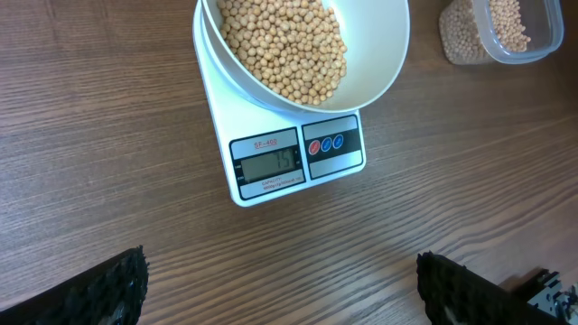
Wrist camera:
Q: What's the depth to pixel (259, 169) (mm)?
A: 267 mm.
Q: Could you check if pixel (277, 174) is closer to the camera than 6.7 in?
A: no
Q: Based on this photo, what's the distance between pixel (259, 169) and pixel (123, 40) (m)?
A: Looks like 0.158 m.
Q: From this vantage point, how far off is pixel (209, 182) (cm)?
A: Somewhere near 26.6 cm.
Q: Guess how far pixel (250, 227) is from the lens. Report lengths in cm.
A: It's 27.9 cm away.
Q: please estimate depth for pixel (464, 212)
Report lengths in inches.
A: Somewhere near 15.5 in.
